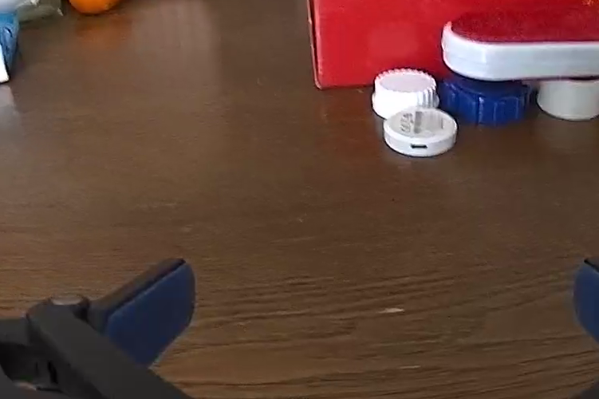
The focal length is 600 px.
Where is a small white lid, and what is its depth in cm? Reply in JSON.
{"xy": [414, 132], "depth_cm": 32.4}
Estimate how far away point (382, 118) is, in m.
0.36
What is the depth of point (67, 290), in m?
0.22
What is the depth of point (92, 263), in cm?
23.8
